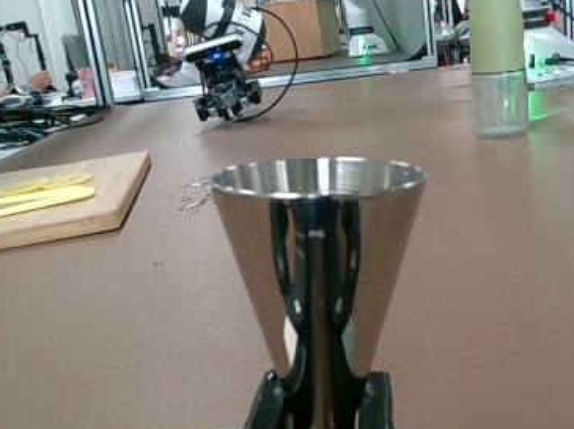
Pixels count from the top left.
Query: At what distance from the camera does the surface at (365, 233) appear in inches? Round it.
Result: 5
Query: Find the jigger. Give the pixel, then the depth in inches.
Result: (315, 241), 5 in
